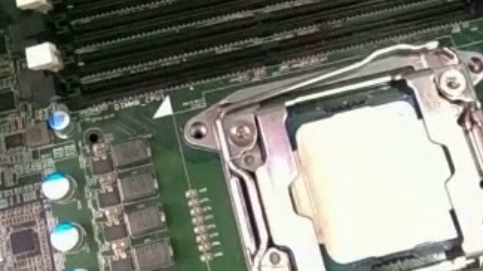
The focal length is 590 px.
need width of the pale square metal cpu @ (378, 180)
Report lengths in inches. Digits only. 2.0
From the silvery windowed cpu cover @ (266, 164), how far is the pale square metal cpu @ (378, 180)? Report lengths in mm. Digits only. 33
